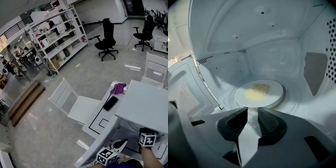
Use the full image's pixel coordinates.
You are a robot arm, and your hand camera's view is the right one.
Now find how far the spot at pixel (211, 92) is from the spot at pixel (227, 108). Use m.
approx 0.091 meters

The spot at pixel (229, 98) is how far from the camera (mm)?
Its depth is about 170 millimeters.

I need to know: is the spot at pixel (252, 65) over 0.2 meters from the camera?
Yep.

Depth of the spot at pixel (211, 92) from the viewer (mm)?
The camera is 159 millimeters from the spot at pixel (211, 92).

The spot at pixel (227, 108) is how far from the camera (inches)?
The spot at pixel (227, 108) sits about 5.5 inches away.

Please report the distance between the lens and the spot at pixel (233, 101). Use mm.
About 150 millimeters.

